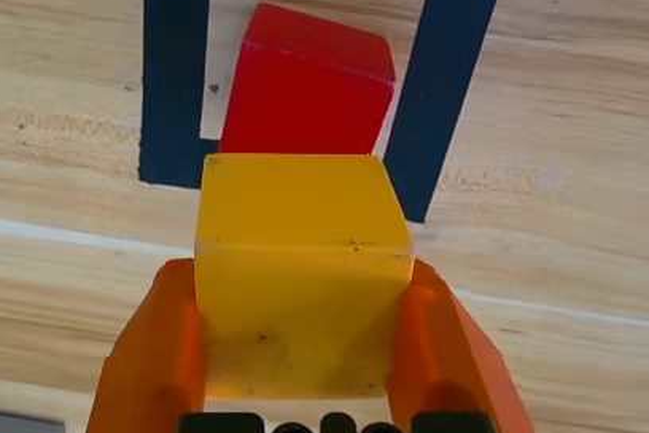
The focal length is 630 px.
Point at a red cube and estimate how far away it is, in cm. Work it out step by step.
Pixel: (307, 86)
Edge pixels: (235, 75), (388, 109)
Apparent size = √((388 - 235)² + (109 - 75)²) = 157 px
Real size ≈ 3.9 cm
Depth = focal length · real size / apparent size = 630 · 3.9 / 157 = 15.6 cm
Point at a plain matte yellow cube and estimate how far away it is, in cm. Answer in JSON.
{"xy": [303, 268], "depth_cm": 11.7}
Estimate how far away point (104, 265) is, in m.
0.245
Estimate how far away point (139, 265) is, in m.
0.244
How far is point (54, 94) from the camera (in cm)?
20.6
